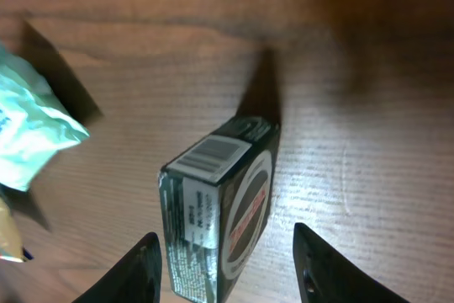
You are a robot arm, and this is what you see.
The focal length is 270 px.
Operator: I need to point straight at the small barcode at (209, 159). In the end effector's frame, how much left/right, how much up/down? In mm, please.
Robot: 3 millimeters left and 30 millimeters up
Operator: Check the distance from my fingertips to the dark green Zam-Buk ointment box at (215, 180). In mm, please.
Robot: around 28 millimeters
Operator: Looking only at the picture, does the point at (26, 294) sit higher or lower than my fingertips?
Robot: lower
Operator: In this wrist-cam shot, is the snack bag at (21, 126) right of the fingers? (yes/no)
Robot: no
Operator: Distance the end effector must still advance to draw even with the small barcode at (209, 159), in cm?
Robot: around 1.1 centimeters
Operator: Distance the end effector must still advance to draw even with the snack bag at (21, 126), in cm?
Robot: around 8.2 centimeters
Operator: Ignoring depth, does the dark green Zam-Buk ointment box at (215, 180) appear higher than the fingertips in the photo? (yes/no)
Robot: yes
